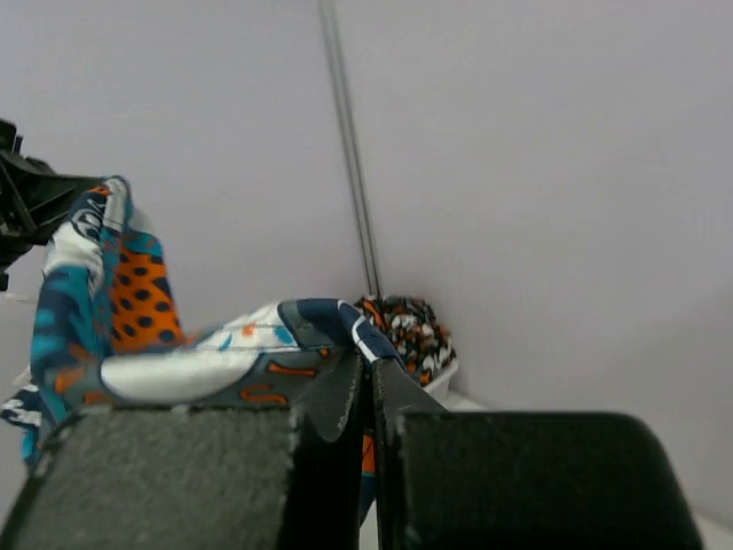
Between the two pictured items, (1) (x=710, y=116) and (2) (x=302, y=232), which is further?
(2) (x=302, y=232)

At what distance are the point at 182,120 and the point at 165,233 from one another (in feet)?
0.71

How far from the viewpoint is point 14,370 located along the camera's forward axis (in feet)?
2.35

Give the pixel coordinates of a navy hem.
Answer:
(332,321)

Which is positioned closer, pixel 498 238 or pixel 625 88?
pixel 625 88

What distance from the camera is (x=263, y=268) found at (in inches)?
39.69

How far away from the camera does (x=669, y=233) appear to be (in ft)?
1.97

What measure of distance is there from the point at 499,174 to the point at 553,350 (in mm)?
337

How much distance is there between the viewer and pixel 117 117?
2.564 ft

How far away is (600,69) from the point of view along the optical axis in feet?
1.94

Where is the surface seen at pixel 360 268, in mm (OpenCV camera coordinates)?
(-30, -26, 1182)

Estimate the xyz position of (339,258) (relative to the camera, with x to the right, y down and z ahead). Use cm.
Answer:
(-8.1, -5.1, 113.5)

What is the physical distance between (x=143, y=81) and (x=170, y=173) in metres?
0.16

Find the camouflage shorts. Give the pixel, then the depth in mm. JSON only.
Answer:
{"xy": [407, 327], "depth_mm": 1023}

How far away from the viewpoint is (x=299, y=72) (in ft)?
3.16

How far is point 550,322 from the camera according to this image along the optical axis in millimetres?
810

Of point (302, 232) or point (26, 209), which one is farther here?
point (302, 232)

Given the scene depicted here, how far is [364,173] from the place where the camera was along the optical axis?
1.07 metres

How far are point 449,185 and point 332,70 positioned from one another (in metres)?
0.40
